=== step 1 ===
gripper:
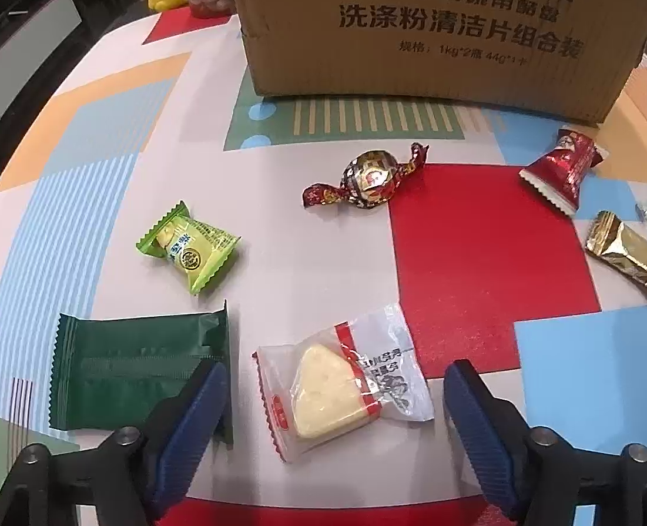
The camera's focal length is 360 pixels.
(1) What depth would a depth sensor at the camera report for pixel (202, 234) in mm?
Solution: Roughly 150 millimeters
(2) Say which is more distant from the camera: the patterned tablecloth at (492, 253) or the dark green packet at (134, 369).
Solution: The patterned tablecloth
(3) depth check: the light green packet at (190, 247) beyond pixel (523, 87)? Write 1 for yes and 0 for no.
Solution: 0
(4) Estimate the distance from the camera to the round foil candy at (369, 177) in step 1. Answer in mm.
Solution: Roughly 152 millimeters
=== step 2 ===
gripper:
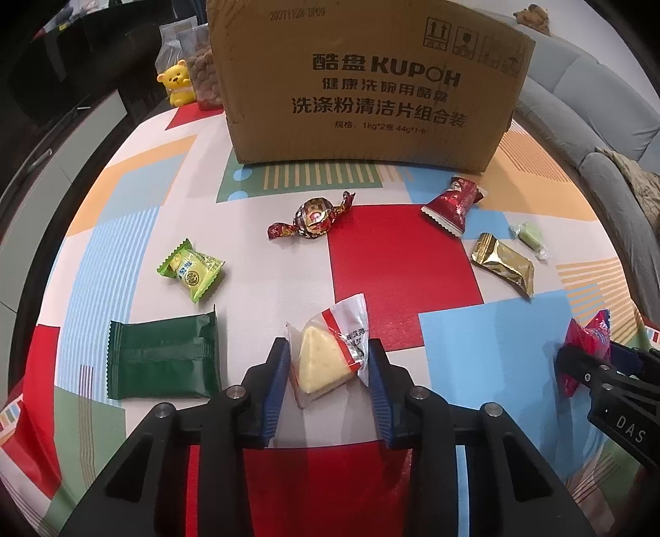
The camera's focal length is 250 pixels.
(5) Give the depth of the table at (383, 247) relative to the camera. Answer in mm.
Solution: Roughly 161 millimeters
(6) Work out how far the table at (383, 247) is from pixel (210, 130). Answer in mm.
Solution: Roughly 255 millimeters
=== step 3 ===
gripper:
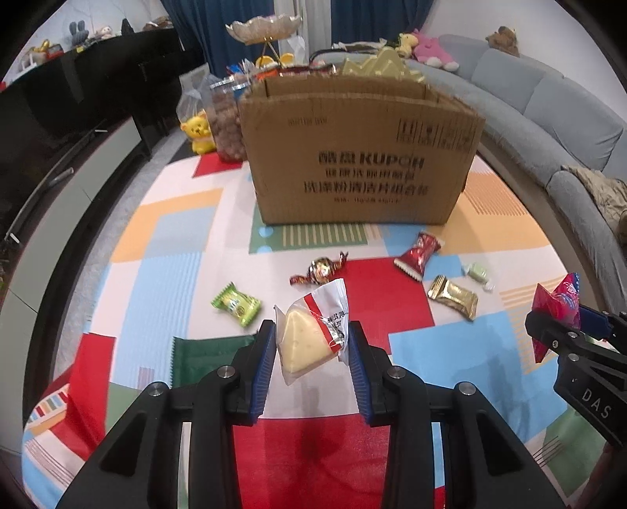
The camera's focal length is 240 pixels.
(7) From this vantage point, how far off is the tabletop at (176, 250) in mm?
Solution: Roughly 275 millimeters
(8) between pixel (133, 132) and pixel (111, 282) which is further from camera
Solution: Pixel (133, 132)
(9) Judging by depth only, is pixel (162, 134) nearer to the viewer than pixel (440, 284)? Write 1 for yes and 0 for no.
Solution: 0
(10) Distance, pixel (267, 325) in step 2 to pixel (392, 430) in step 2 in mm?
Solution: Roughly 93 millimeters
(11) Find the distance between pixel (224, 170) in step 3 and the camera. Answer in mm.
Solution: Roughly 376 millimeters
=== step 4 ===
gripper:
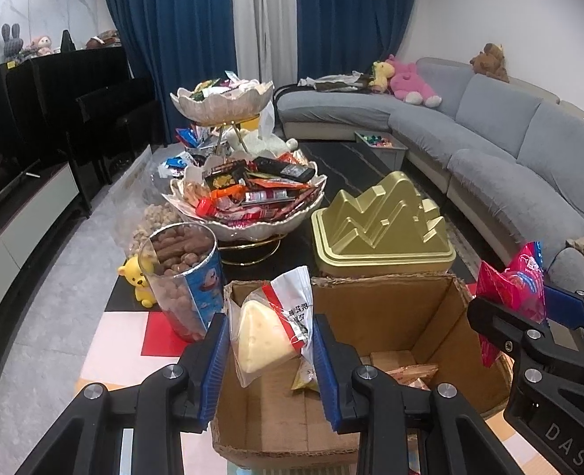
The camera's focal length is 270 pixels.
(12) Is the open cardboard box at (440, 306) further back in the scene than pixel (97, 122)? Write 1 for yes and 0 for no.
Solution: 0
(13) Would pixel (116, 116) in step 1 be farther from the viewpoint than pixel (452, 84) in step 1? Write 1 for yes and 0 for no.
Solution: 1
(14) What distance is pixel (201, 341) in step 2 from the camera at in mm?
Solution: Roughly 123 millimeters
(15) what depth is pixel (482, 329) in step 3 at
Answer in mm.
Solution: Roughly 195 millimeters
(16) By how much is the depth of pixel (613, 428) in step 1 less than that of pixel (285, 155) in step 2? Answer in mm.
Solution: 86 millimeters
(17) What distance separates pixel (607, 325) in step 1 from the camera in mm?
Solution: Roughly 125 millimeters
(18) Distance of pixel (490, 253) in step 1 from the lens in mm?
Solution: Roughly 147 millimeters
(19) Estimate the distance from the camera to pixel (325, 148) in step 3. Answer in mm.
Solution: Roughly 197 millimeters
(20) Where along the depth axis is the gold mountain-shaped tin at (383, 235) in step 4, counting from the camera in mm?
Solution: Roughly 327 millimeters
